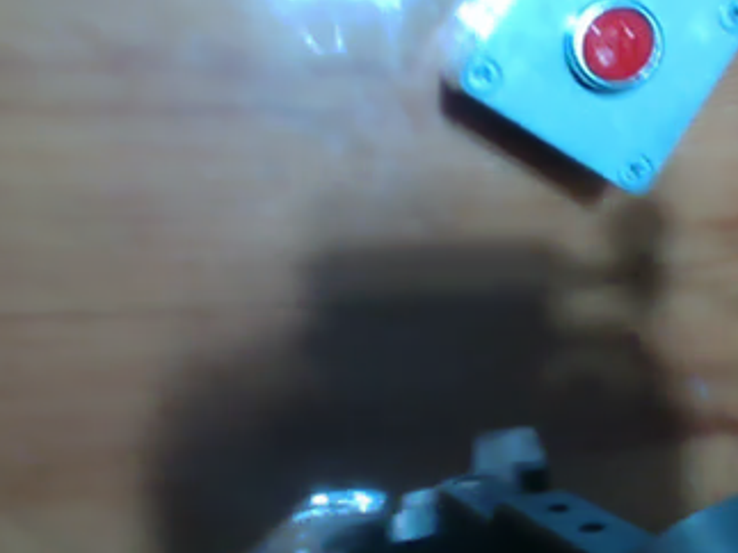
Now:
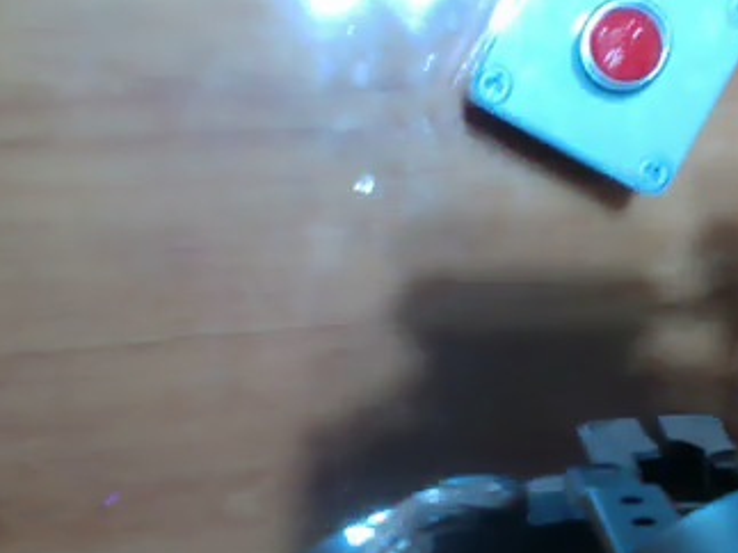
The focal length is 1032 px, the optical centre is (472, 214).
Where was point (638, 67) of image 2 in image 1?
[627, 66]
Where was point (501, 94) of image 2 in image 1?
[490, 85]
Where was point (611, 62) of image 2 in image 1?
[600, 60]
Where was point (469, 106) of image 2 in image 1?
[450, 93]
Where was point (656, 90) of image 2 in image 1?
[646, 90]
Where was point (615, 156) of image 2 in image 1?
[600, 153]
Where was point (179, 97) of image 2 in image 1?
[151, 66]
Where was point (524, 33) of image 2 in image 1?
[515, 26]
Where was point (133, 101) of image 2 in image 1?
[104, 68]
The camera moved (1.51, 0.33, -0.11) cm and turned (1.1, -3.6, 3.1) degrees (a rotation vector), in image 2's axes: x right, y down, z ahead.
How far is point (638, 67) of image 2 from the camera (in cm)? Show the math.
Match in image 1: (627, 66)
Lens distortion: small
Corrected for the turn = (627, 66) rotated by (-1.1, 3.6, -3.1) degrees = (686, 75)
Disparity in x = 686 - 638 = 48 px
Pixels from centre = 686 - 472 = 214 px
Depth = (focal length * move right - pixels from centre * move ahead) / disparity = (1032 * 1.51 - 214 * (-0.11)) / 48 = (1558.32 - (-23.54)) / 48 = 1581.86 / 48 = 33.0 cm
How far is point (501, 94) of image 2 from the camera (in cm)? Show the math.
Match in image 1: (490, 85)
Lens distortion: small
Corrected for the turn = (490, 85) rotated by (-1.1, 3.6, -3.1) degrees = (548, 102)
Disparity in x = 548 - 501 = 47 px
Pixels from centre = 548 - 472 = 76 px
Depth = (focal length * move right - pixels from centre * move ahead) / disparity = (1032 * 1.51 - 76 * (-0.11)) / 47 = (1558.32 - (-8.36)) / 47 = 1566.68 / 47 = 33.3 cm
